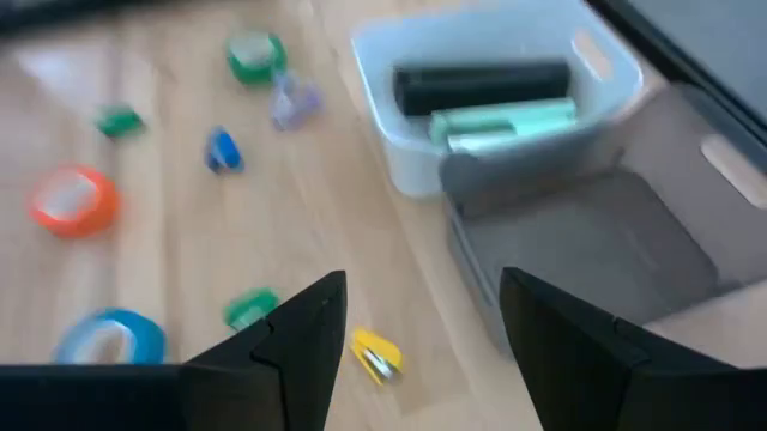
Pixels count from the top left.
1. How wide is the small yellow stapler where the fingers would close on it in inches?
About 1.0 inches.
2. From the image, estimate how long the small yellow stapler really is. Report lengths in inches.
About 1.6 inches.
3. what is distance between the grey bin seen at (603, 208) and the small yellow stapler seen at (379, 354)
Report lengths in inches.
About 8.4 inches.
